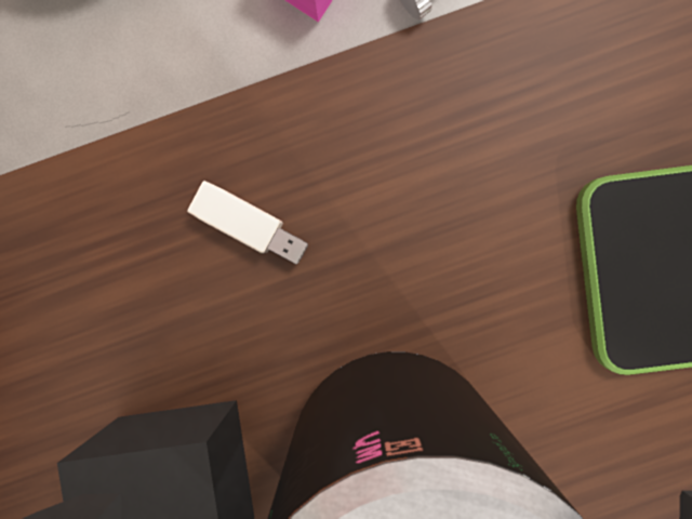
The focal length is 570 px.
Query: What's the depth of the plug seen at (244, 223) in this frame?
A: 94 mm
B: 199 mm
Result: B
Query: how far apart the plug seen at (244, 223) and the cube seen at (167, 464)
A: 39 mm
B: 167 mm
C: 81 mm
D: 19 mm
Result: C
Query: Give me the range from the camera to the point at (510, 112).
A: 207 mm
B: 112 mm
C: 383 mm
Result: A
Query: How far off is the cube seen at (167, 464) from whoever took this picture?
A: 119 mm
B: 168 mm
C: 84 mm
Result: B
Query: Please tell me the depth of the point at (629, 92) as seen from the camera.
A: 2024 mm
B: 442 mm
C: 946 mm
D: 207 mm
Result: D
